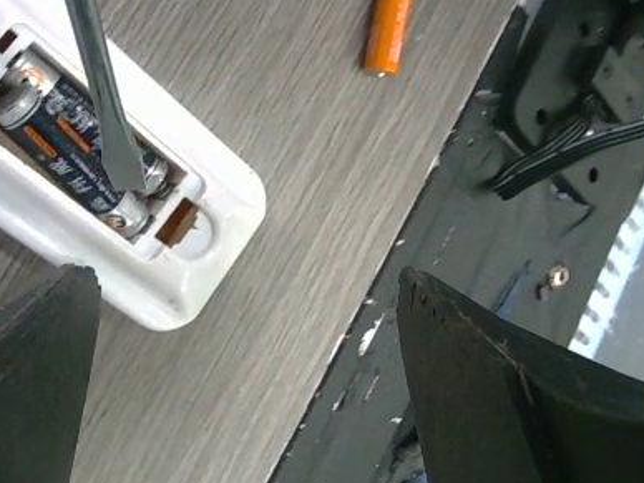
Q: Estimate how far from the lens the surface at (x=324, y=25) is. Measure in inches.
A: Somewhere near 7.7 inches.
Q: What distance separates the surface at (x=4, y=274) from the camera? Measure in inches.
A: Roughly 6.0 inches.
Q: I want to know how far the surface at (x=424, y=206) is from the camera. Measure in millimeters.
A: It's roughly 229 millimeters from the lens.
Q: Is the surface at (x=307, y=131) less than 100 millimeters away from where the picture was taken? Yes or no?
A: no
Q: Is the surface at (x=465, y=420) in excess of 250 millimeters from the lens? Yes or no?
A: no
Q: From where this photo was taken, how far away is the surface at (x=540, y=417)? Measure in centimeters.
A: Roughly 8.0 centimeters.
